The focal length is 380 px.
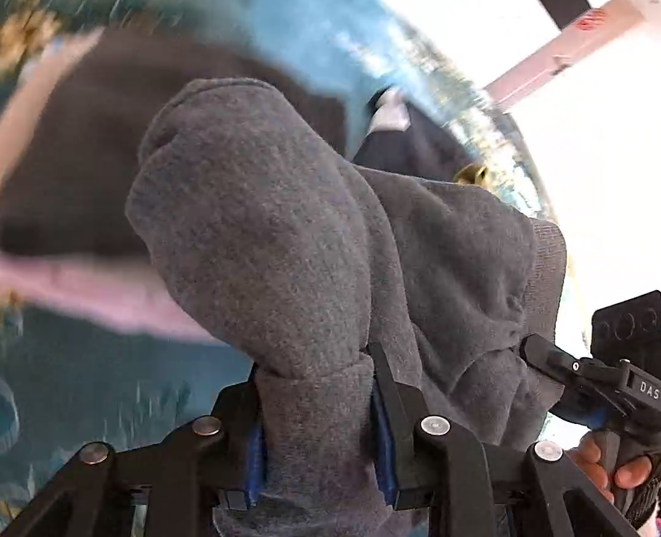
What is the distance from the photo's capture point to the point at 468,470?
0.066 metres

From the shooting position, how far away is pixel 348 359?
0.098 metres

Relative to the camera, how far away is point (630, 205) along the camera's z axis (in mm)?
1996

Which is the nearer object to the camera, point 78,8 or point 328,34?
point 78,8

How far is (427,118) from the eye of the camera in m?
0.781

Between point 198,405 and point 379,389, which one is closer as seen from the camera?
point 379,389

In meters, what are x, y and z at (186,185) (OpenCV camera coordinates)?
(-0.036, -0.021, 0.088)

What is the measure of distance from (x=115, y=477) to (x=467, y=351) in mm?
155

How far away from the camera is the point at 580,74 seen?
231.8cm

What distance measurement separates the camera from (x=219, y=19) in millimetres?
553

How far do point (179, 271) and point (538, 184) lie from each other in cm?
180.6

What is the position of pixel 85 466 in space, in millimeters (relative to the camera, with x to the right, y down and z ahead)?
(-52, 44, 60)

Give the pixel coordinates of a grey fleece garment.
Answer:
(297, 252)

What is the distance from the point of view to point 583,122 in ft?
7.613

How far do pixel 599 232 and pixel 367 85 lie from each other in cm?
228.2

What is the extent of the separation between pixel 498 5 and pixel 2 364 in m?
2.170

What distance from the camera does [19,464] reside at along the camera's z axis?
7.47 inches

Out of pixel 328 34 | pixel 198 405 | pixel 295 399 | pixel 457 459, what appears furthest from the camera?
pixel 328 34
